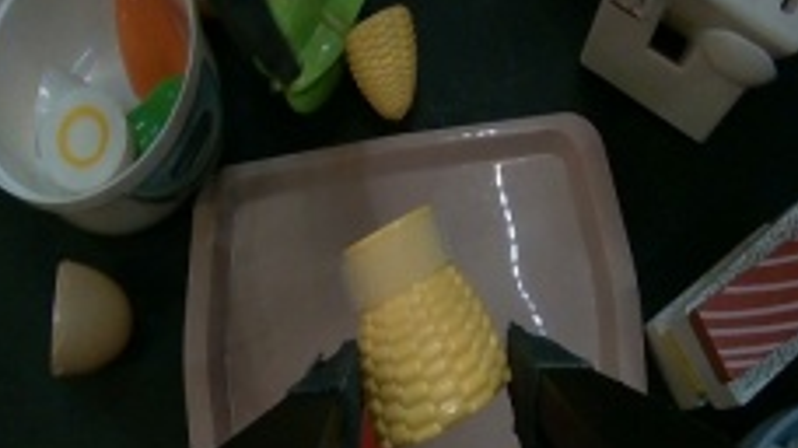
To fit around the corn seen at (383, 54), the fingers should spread 3.5 centimeters.
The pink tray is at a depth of 30.2 centimeters.
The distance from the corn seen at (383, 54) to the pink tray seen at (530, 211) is 10.1 centimeters.
